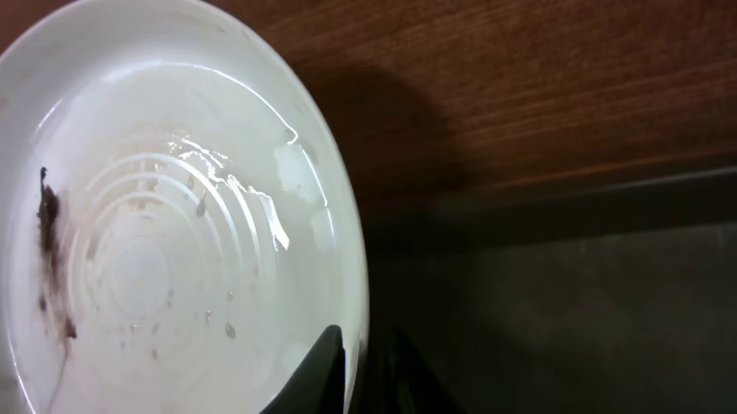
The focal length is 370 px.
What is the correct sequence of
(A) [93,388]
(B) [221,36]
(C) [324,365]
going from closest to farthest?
(C) [324,365] → (B) [221,36] → (A) [93,388]

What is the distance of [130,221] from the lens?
134 millimetres

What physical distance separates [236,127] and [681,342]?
0.138 m

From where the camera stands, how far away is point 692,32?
11.1cm

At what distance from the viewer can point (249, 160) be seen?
0.119 m

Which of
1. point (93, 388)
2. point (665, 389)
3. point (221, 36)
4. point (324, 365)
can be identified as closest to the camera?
point (324, 365)

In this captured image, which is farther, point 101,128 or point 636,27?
point 101,128

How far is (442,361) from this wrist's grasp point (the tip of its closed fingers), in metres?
0.030

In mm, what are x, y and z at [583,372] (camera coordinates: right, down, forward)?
(58, 44, 98)

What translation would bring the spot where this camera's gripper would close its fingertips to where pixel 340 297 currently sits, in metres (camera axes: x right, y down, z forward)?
(-0.007, -0.009, 0.011)

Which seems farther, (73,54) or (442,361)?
(73,54)

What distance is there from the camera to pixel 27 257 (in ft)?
0.496

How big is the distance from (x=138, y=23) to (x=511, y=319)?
5.93 inches

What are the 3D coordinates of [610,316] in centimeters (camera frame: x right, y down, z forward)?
(6.6, 3.0, 9.9)

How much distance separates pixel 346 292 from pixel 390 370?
0.109ft

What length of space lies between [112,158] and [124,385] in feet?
0.273

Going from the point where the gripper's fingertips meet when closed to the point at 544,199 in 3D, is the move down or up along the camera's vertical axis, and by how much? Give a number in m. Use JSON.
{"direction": "up", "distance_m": 0.037}

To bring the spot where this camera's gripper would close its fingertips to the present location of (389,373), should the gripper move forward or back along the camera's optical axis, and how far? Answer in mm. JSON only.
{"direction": "back", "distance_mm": 19}

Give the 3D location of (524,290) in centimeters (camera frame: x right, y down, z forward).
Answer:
(4.6, 2.5, 10.7)

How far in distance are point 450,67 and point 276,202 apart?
0.079 meters

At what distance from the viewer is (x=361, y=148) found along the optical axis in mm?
139

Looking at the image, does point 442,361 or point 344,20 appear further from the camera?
point 344,20

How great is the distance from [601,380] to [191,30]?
156 mm

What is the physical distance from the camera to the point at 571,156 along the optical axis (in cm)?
11.4

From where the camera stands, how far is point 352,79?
5.81 inches

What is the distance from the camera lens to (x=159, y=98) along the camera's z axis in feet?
0.431

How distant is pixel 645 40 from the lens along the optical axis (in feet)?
0.377
